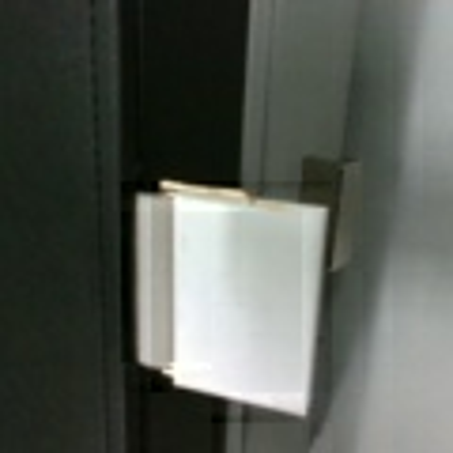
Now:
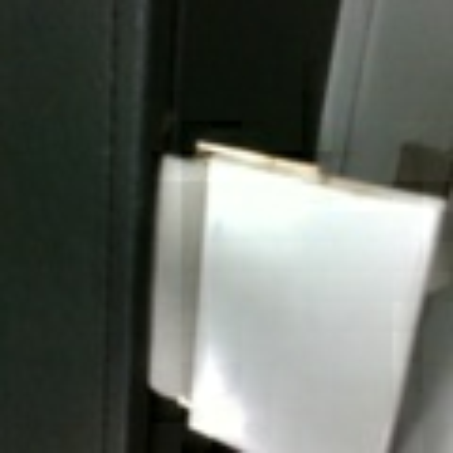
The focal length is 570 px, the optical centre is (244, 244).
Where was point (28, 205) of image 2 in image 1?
[27, 238]
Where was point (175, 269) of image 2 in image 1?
[153, 274]
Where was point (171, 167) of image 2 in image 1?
[144, 201]
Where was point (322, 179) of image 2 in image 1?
[251, 200]
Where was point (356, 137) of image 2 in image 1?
[273, 160]
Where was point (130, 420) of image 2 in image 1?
[126, 392]
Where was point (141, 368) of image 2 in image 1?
[132, 350]
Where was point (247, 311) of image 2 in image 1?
[209, 297]
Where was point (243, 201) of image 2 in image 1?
[200, 222]
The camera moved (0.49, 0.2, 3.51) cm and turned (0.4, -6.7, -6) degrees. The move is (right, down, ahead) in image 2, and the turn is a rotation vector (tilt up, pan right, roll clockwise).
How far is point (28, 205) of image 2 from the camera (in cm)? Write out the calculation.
Same point in image 1: (27, 238)
Lens distortion: small
Corrected for the turn = (27, 238) rotated by (-0.4, 6.7, 6) degrees = (102, 224)
Parallax in x = 102 - 28 = 74 px
Pixels from centre = 102 - 244 = -142 px
Depth = (focal length * move right - pixels from centre * move ahead) / parallax = (570 * 0.49 - (-142) * 3.51) / 74 = (279.3 - (-498.42)) / 74 = 777.72 / 74 = 10.5 cm
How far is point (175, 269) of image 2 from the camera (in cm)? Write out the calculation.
Same point in image 1: (153, 274)
Lens distortion: small
Corrected for the turn = (153, 274) rotated by (-0.4, 6.7, 6) degrees = (217, 272)
Parallax in x = 217 - 175 = 42 px
Pixels from centre = 217 - 244 = -27 px
Depth = (focal length * move right - pixels from centre * move ahead) / parallax = (570 * 0.49 - (-27) * 3.51) / 42 = (279.3 - (-94.77)) / 42 = 374.07 / 42 = 8.9 cm
